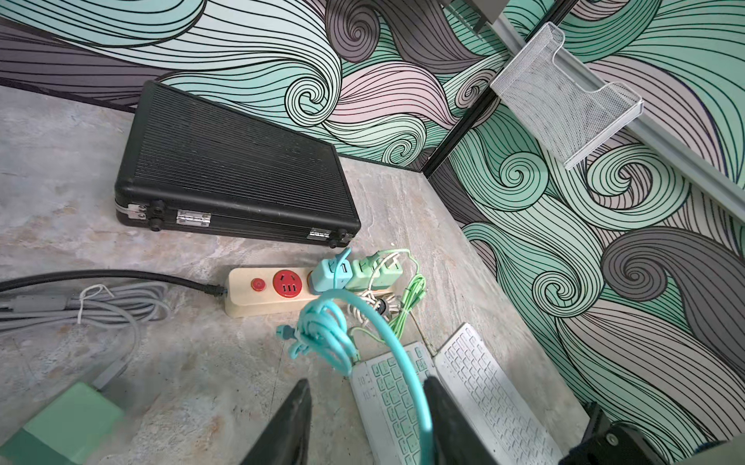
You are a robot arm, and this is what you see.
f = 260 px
Operator: To bring the green charger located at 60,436 within the gripper's grasp, should the gripper travel toward the camera image's left side?
Robot: Yes.
Operator: If the camera wanted to lean toward the black ribbed hard case located at 218,171, which way would it lean, left or right?
Robot: Left.
